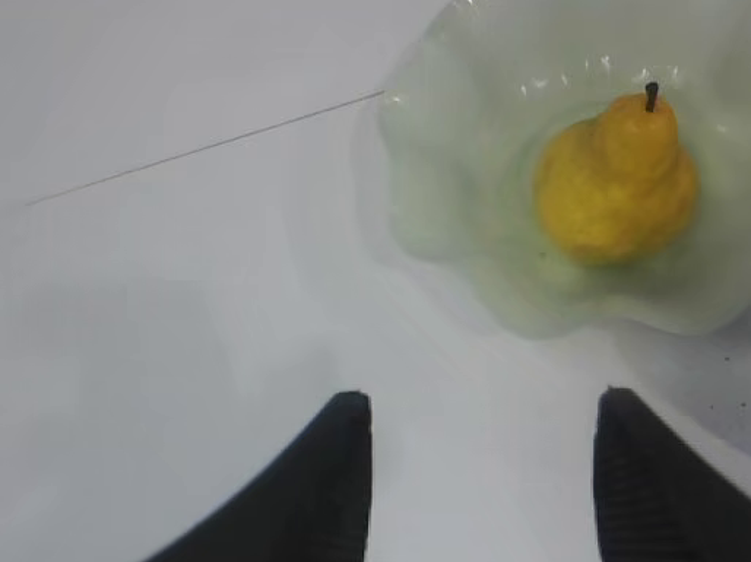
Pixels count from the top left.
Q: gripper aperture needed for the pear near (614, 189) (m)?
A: Roughly 0.073 m
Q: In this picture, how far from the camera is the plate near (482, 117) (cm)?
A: Roughly 39.8 cm
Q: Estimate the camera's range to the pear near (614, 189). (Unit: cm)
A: Roughly 30.9 cm
